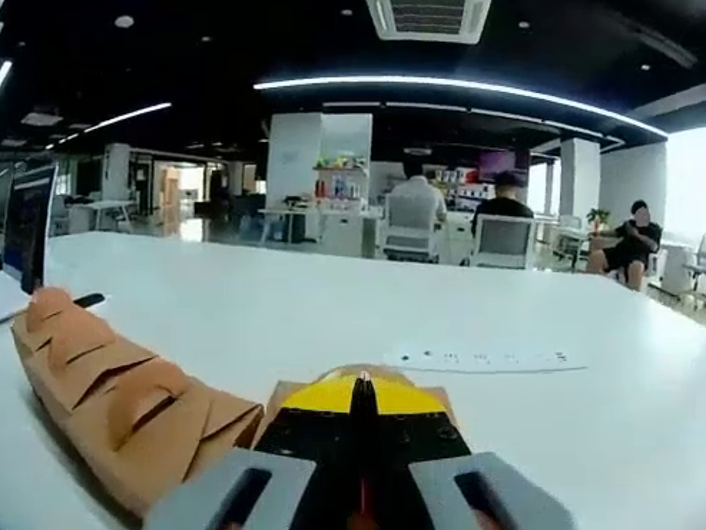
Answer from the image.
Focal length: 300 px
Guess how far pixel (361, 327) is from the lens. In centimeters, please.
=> 46.7 cm.
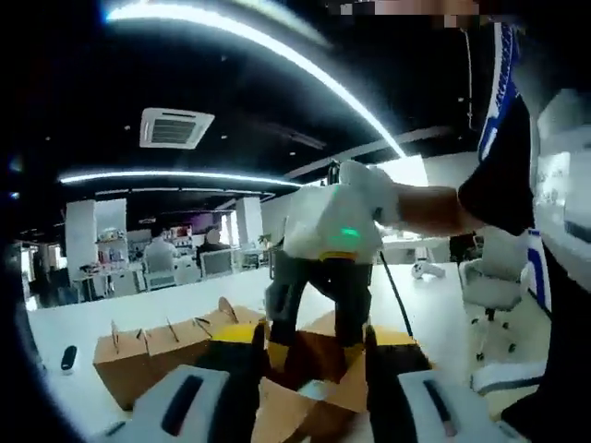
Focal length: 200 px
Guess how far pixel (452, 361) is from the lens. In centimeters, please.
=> 18.2 cm.
